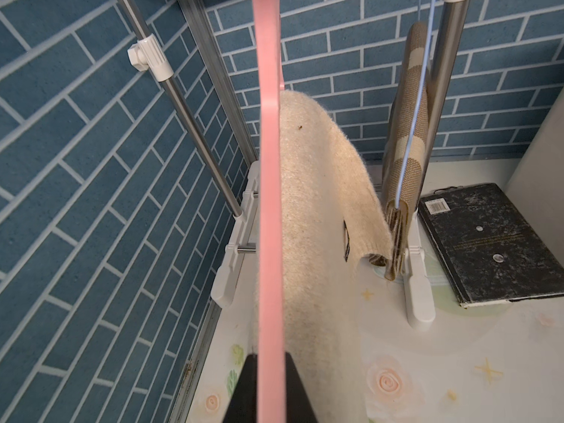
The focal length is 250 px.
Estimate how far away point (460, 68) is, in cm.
48.9
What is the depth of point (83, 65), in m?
0.331
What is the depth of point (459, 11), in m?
0.252
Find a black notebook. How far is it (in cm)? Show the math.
Location: (500, 265)
Endpoints: (468, 186), (520, 299)
Span in the image = √((520 - 468)² + (299 - 186)²) = 124 px
Physical span ≈ 21.8 cm
Distance from the camera = focal length × physical span / span in the image = 250 × 21.8 / 124 = 44.0 cm
